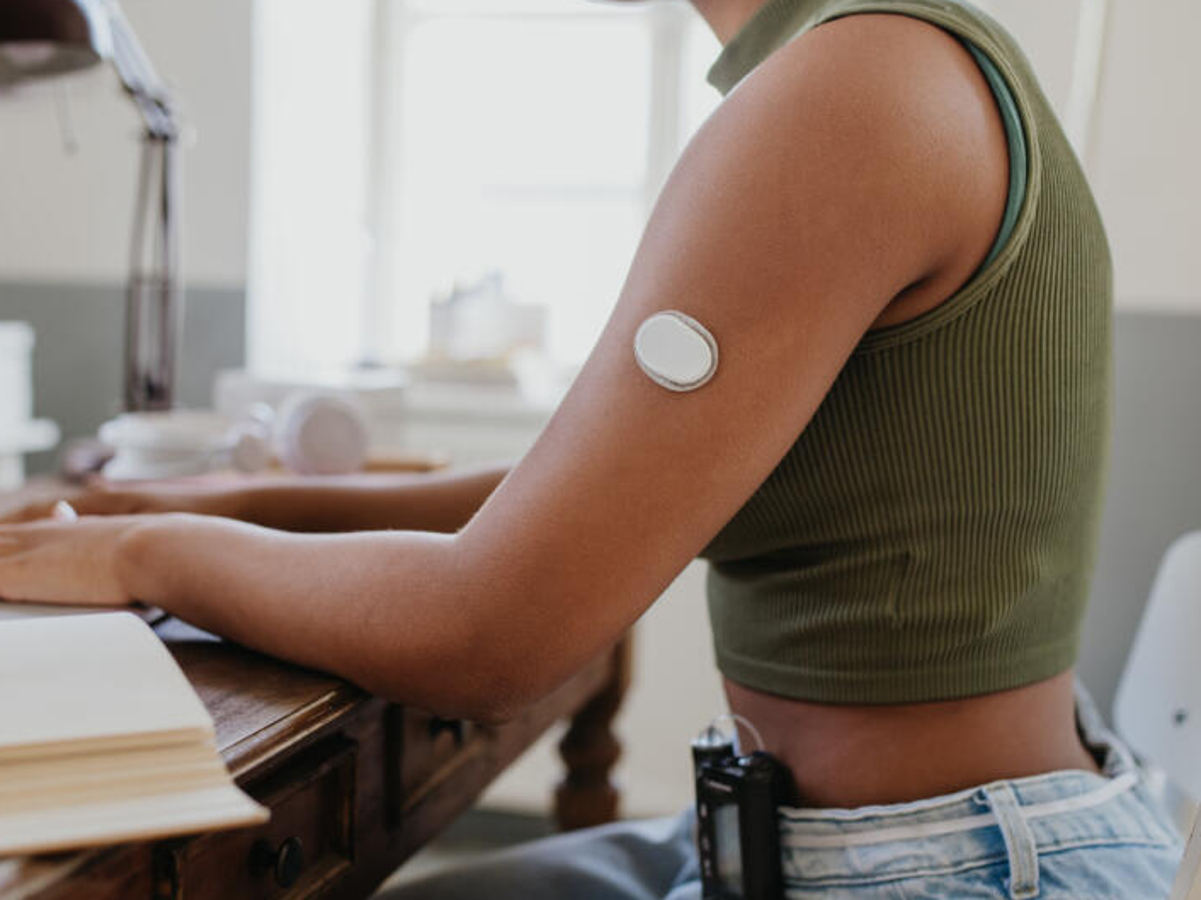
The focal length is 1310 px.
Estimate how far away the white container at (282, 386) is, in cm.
151.8
